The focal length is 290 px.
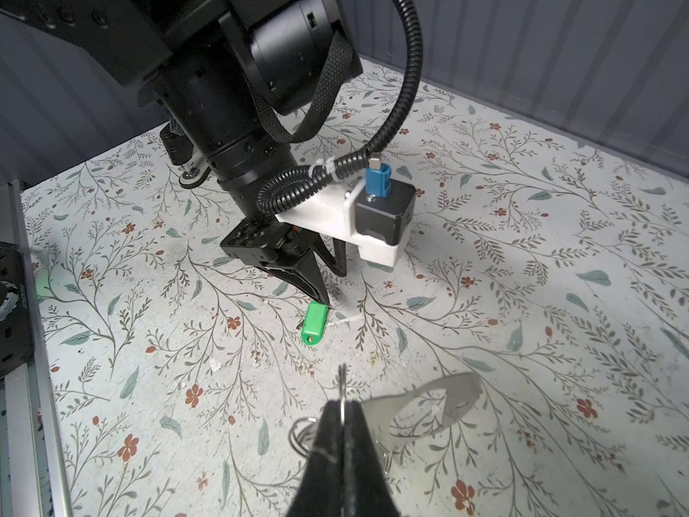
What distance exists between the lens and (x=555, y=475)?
227 mm

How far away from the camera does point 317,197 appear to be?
0.19 meters

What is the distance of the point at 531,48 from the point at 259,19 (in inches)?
19.25

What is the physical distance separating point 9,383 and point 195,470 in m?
0.25

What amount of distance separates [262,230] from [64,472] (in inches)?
10.89

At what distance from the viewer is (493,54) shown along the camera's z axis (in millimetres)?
495

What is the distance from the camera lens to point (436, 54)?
57.3 centimetres

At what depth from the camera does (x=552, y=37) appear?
16.63 inches

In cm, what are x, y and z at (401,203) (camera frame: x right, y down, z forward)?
(3.4, -3.0, 17.1)

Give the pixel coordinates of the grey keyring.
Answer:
(460, 389)

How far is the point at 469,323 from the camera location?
0.30 metres

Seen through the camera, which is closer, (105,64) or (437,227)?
(105,64)

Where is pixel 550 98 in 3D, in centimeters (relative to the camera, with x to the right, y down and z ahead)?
(33.7, -24.5, 46.8)

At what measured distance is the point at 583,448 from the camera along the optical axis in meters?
0.23

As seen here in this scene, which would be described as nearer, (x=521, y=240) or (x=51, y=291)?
(x=521, y=240)

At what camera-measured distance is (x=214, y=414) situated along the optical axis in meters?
0.28

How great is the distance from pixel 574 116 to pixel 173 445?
0.67m

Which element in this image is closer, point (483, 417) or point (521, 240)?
point (483, 417)
